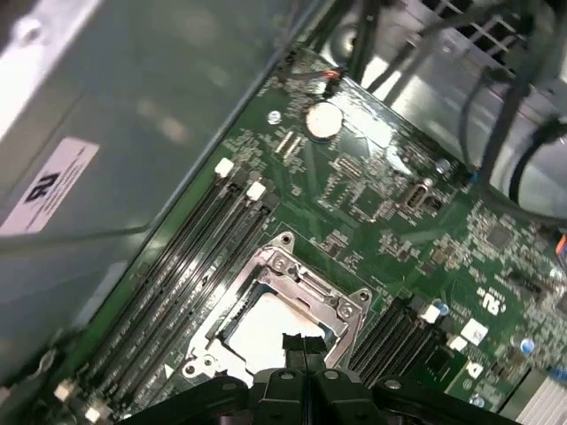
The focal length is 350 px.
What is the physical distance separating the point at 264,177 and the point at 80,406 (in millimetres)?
160

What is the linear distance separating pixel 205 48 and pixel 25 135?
6.5 centimetres

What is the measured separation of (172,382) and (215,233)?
0.304 feet

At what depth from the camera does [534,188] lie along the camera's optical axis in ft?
0.717

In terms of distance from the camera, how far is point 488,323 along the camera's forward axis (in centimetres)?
20.7

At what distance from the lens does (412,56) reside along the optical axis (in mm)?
215

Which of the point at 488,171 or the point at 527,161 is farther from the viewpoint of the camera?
the point at 527,161

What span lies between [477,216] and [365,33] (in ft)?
0.419

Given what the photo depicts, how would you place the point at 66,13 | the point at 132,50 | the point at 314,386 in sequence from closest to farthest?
the point at 66,13
the point at 132,50
the point at 314,386

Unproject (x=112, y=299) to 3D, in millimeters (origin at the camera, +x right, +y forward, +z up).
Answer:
(-100, 202, -48)

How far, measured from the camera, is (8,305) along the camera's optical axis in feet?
0.370

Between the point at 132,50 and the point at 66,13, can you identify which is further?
the point at 132,50

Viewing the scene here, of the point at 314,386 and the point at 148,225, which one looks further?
the point at 148,225

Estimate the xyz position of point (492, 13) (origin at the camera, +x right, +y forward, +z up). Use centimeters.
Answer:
(10.8, 18.0, 10.5)

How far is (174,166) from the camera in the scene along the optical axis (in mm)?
168

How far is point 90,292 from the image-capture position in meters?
0.191

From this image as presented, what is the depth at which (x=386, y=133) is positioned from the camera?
7.98 inches

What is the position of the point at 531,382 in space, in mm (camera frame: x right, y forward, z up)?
(146, 204, -98)

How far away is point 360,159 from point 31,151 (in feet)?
0.533

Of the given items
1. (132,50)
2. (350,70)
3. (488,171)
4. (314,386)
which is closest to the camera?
(132,50)

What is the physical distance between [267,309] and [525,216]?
15.6cm

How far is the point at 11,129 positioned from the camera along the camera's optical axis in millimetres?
66

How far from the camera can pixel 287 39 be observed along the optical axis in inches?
7.49
